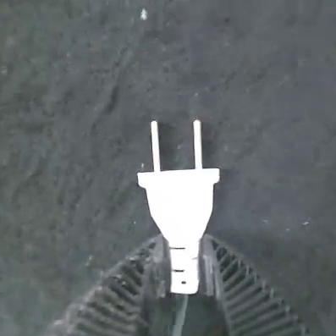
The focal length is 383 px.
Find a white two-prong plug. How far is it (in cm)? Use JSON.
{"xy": [178, 198], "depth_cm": 11.9}
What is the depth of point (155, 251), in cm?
11.4
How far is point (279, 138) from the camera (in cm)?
12.6
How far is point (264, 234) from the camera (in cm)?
13.0
